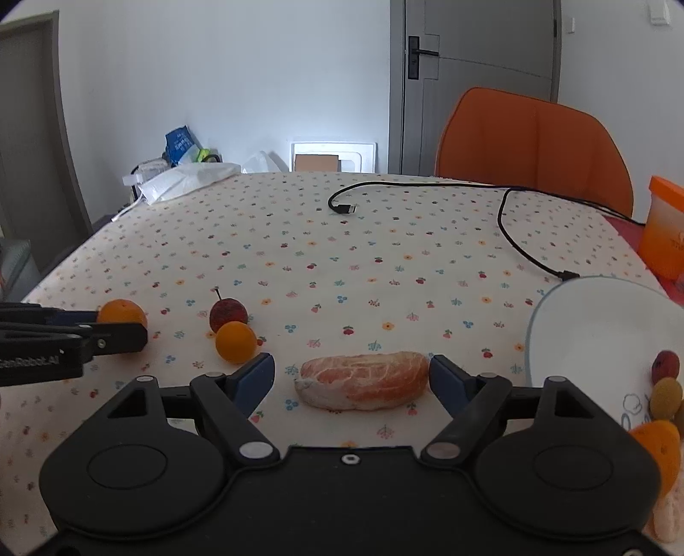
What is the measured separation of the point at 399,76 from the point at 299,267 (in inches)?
57.60

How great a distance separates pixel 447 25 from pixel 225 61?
1.177m

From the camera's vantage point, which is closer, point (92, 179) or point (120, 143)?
point (120, 143)

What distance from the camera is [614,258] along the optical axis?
0.271m

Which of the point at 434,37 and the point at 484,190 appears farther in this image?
the point at 434,37

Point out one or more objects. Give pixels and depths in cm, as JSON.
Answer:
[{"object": "white bowl", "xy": [569, 329], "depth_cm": 15.6}]

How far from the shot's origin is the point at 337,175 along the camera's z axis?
1.521 feet

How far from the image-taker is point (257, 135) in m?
1.600

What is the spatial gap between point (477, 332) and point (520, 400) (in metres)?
0.120

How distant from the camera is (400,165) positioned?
1.580m

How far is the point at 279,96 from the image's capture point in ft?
4.782

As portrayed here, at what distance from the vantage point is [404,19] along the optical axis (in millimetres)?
1120

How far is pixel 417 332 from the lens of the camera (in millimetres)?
197

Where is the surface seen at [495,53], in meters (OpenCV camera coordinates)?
(0.702, -1.118, 1.135)

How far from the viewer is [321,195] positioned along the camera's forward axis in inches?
15.53

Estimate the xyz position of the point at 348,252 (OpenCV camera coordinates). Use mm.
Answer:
(-3, -26, 277)

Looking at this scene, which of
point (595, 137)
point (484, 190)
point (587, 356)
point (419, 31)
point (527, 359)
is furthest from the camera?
point (419, 31)

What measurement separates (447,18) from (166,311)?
65.30 inches
